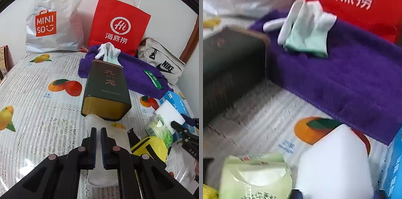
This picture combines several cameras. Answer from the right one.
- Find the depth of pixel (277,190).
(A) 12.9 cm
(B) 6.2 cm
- A
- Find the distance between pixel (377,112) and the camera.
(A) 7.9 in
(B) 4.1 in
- A
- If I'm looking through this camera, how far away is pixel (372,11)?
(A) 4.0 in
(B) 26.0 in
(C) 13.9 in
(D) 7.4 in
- C
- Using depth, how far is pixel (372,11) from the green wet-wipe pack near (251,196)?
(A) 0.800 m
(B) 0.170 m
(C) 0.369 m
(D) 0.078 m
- C
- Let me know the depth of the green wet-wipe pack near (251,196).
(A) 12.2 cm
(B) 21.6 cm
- A
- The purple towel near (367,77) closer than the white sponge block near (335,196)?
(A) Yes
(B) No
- B
